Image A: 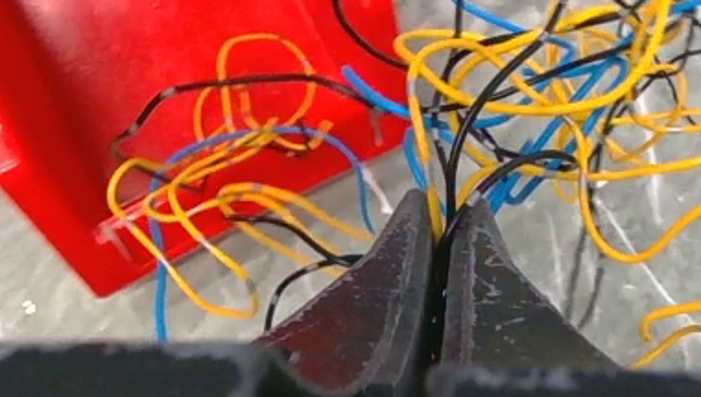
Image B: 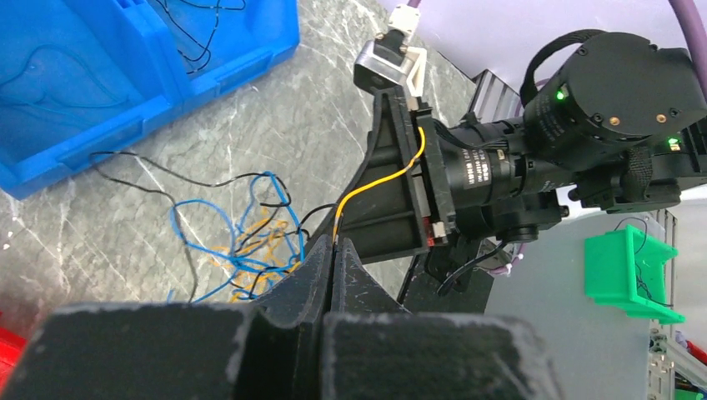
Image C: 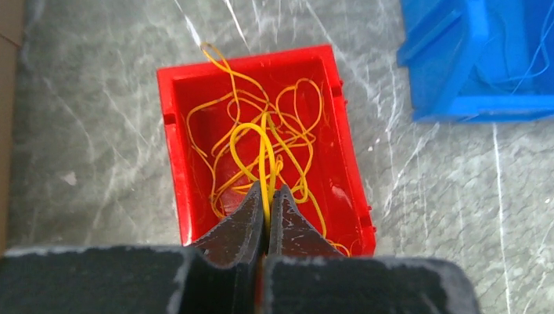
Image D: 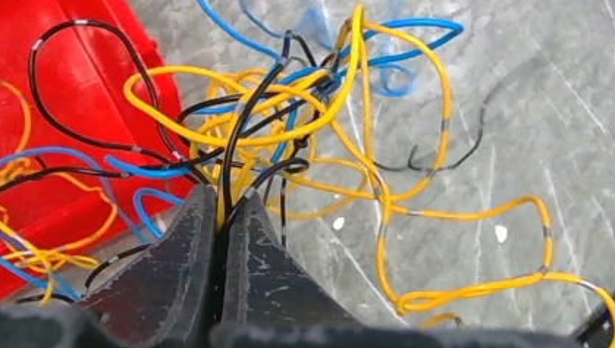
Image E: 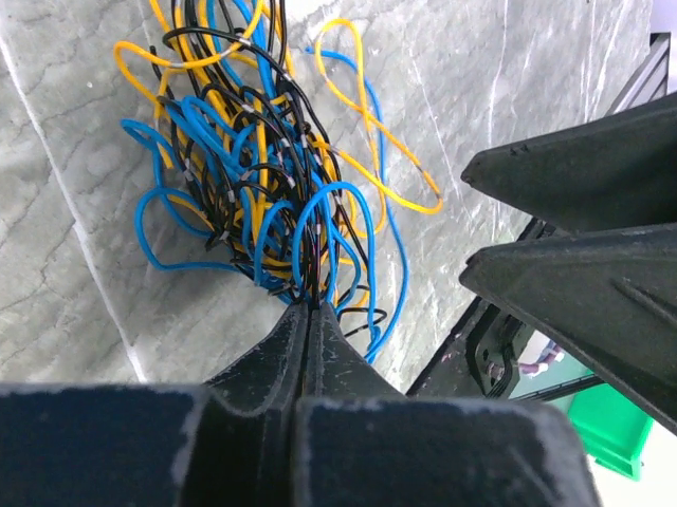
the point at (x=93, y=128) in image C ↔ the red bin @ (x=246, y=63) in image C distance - 16 centimetres
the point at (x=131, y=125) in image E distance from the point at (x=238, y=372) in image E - 8 centimetres
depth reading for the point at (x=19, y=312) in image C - 3 centimetres
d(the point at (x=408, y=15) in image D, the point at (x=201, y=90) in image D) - 15 centimetres
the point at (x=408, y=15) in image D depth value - 41 centimetres
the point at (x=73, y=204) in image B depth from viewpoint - 33 centimetres
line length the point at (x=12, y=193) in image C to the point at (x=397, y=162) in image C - 33 centimetres
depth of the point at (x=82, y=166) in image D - 31 centimetres
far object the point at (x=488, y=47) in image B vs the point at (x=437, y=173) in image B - the point at (x=488, y=47) in image B
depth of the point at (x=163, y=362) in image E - 15 centimetres
